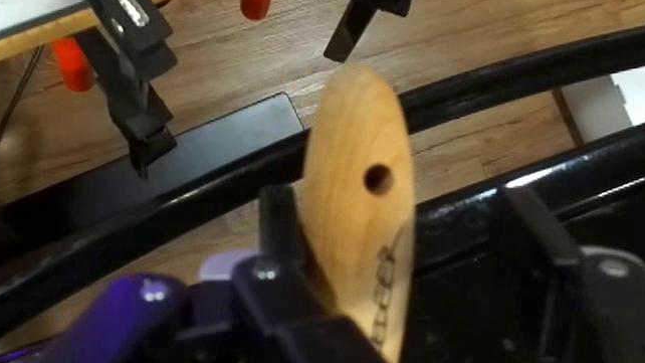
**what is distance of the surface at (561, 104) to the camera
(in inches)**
54.9 inches

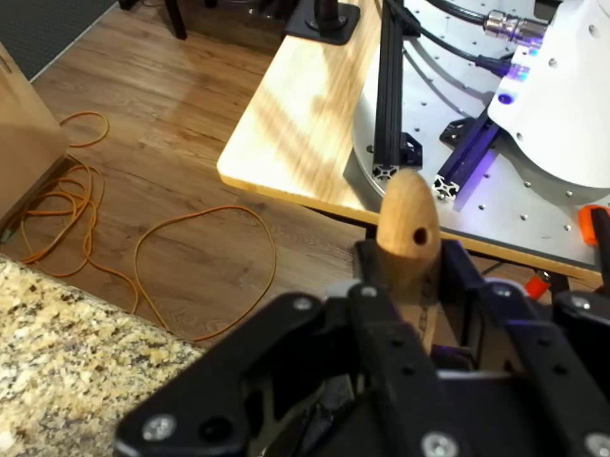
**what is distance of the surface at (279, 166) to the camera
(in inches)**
19.4 inches

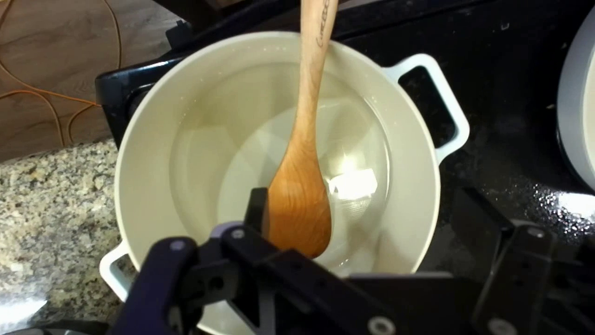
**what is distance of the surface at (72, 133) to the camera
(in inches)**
49.8 inches

